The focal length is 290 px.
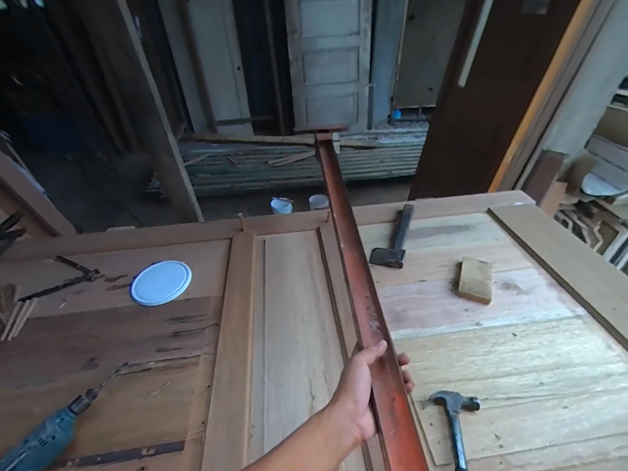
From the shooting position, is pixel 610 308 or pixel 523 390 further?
pixel 610 308

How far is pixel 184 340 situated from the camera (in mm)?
786

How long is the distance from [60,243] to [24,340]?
1.399 feet

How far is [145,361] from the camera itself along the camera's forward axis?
732mm

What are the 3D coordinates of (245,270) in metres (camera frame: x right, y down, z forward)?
(-0.226, 0.117, 0.951)

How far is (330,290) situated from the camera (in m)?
0.886

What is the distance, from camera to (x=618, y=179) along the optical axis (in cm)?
152.7

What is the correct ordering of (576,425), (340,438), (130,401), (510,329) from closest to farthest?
1. (340,438)
2. (576,425)
3. (130,401)
4. (510,329)

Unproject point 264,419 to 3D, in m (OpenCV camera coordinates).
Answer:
(-0.110, 0.403, 0.633)

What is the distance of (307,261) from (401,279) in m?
0.311

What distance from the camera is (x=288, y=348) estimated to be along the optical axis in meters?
0.745

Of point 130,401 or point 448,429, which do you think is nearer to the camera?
point 448,429

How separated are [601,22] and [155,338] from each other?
184.0 centimetres

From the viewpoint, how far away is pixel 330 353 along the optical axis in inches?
28.80

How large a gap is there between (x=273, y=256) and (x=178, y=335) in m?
0.378

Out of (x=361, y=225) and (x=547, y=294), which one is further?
(x=361, y=225)

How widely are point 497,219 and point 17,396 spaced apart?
154.2cm

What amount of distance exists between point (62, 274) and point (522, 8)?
2.081 metres

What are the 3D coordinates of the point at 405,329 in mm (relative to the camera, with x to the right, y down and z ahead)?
(243, 251, 768)

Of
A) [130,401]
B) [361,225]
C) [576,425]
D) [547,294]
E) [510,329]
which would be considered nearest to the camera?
[576,425]

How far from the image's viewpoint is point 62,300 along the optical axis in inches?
35.04

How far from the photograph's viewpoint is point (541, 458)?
0.552m

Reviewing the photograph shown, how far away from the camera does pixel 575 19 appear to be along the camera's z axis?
1013mm
